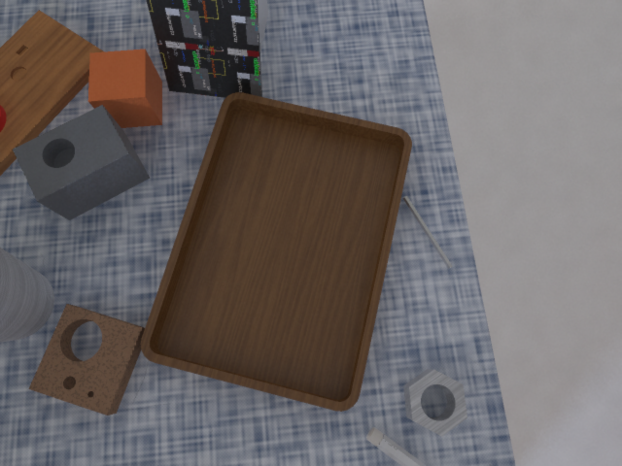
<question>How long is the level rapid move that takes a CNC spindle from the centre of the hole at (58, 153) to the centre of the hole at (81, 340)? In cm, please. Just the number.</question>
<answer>13.6</answer>
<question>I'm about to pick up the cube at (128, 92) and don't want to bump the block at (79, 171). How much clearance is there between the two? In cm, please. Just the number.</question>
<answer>0.6</answer>
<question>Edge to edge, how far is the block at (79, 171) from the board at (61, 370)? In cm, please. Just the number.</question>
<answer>7.1</answer>
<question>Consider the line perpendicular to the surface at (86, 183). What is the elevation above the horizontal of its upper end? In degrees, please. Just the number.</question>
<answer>0</answer>
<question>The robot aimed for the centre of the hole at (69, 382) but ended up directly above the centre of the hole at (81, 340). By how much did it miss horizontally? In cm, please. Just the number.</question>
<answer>3.0</answer>
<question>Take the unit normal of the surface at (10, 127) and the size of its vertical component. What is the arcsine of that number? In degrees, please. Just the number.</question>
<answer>89</answer>
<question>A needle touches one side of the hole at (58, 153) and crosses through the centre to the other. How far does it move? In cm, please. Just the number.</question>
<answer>2.4</answer>
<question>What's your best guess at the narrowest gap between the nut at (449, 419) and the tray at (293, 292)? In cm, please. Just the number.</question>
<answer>3.3</answer>
